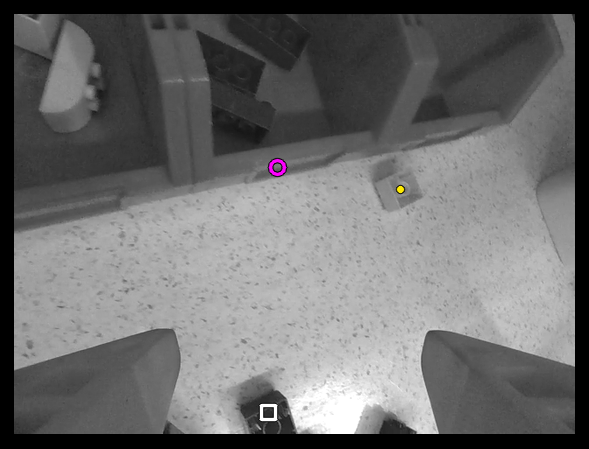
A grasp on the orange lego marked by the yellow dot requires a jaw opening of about 3.9 centimetres.
